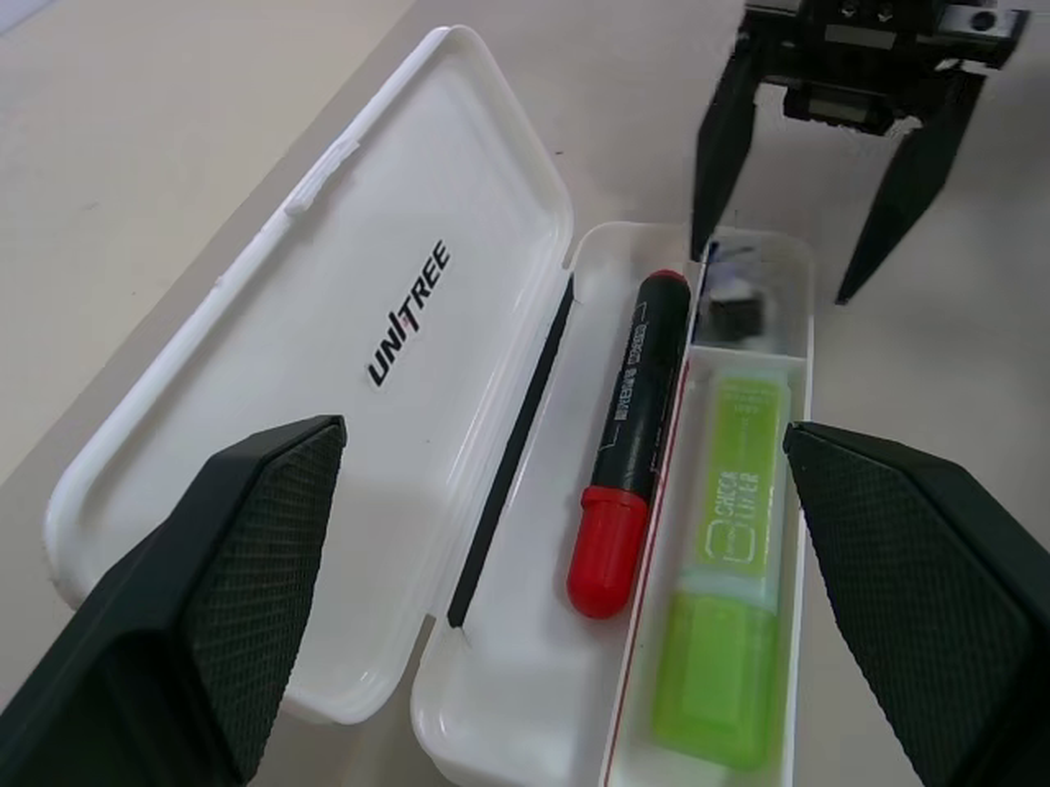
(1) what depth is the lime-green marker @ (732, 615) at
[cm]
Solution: It's 16.0 centimetres away.
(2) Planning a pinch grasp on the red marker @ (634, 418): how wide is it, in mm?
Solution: 18 millimetres or so.
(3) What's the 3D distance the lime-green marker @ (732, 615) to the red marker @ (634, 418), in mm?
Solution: Roughly 65 millimetres in a straight line.
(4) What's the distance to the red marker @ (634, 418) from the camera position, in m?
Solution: 0.202 metres or so.
